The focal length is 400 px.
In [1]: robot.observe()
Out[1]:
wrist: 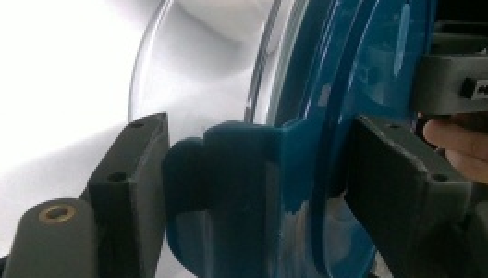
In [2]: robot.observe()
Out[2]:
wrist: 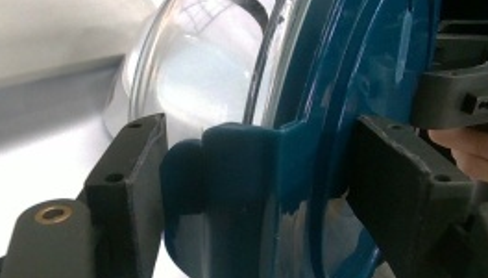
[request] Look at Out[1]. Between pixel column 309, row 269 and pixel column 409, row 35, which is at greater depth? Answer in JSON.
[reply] {"result": "pixel column 409, row 35"}
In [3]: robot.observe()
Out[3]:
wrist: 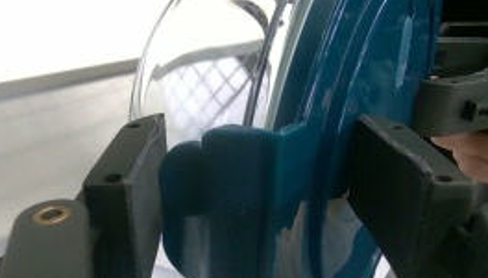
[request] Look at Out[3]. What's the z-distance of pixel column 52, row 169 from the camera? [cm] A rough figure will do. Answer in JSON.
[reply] {"result_cm": 36}
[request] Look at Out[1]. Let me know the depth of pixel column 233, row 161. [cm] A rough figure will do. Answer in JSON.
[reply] {"result_cm": 9}
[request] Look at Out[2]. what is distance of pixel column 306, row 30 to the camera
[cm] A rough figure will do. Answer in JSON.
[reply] {"result_cm": 9}
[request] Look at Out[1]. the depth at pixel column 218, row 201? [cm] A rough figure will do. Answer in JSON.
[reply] {"result_cm": 9}
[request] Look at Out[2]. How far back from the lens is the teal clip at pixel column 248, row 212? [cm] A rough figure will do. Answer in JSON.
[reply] {"result_cm": 9}
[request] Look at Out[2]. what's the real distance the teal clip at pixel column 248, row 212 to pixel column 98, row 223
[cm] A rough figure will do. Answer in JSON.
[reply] {"result_cm": 3}
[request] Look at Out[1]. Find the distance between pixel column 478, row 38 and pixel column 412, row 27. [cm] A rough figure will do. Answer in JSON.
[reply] {"result_cm": 10}
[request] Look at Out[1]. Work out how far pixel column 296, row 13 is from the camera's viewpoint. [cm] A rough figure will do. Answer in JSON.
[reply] {"result_cm": 9}
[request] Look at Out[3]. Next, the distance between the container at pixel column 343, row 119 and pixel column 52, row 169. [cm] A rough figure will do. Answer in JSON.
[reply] {"result_cm": 33}
